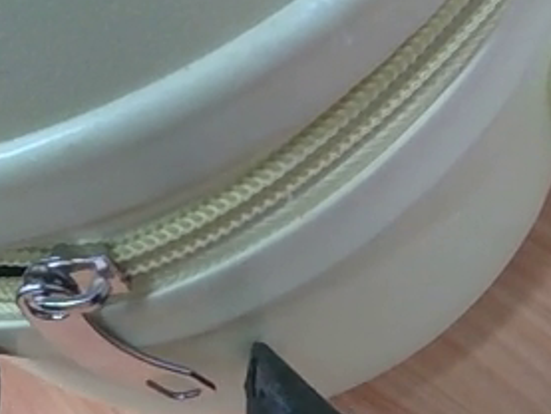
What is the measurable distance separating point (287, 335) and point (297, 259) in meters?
0.035

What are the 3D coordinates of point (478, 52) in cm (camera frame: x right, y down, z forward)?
(2.7, -2.1, 12.4)

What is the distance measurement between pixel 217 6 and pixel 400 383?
0.152 metres

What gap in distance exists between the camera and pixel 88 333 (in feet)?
0.427

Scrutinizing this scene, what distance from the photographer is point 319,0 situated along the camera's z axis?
96 millimetres

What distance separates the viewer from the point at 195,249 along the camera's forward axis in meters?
0.119

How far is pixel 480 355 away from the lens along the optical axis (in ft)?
0.725

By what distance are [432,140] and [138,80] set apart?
5.2 centimetres

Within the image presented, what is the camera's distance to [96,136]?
0.096 meters

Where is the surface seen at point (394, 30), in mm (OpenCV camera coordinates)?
(14, -21, 109)

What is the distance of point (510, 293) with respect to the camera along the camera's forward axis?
22.6 centimetres

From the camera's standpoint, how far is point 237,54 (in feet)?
0.315

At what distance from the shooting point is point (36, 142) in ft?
0.316

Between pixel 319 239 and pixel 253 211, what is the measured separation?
0.049 ft

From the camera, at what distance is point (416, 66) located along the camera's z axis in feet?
0.385

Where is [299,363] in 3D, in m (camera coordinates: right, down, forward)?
(0.004, 0.032, 0.177)
